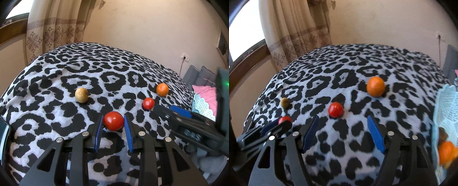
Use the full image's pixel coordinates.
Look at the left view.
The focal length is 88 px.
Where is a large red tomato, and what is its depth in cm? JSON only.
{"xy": [114, 120], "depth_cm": 11.3}
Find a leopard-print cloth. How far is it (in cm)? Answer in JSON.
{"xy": [57, 114], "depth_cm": 12.5}
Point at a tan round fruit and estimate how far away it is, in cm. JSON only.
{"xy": [81, 95], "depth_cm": 14.6}
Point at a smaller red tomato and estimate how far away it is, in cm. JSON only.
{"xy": [148, 103], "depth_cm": 18.0}
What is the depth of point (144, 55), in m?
1.068
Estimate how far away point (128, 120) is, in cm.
10.5
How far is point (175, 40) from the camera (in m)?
0.830
